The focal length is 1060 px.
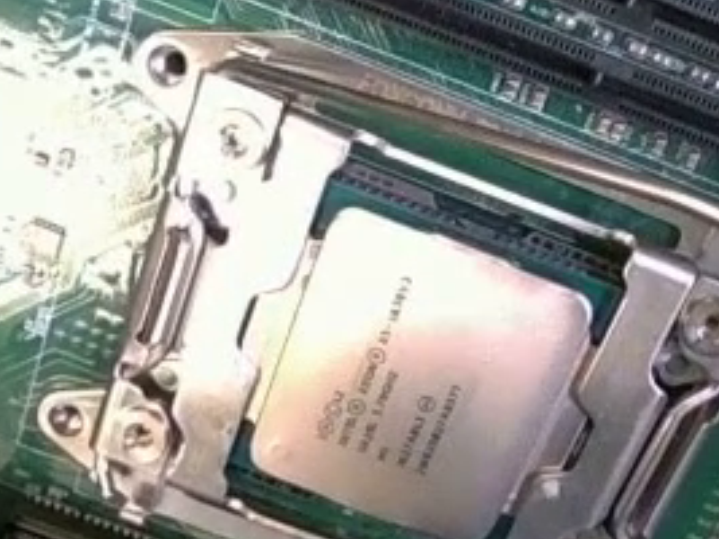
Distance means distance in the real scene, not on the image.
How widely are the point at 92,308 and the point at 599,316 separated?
0.239ft

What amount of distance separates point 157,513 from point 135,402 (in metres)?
0.02

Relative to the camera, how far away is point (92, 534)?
0.16 meters

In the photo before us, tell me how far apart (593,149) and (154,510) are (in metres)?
0.08

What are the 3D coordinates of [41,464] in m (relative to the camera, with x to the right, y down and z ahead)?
(-0.050, 0.031, 0.164)

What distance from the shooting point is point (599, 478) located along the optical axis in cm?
14.9

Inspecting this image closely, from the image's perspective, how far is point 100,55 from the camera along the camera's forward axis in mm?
147

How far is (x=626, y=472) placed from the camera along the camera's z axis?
0.490ft

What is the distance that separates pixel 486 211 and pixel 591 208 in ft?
0.05

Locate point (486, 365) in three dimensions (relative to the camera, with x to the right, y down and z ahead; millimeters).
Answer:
(17, 13, 145)

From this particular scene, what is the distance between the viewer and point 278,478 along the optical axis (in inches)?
6.01

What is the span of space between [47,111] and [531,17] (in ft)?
0.22

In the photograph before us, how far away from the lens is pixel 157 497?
159mm

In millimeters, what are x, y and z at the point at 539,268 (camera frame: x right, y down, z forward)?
(24, 0, 144)

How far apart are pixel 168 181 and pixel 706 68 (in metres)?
0.07

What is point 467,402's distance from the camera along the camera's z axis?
147mm

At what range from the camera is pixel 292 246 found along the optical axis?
14.4 centimetres

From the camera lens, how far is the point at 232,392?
15.0 cm
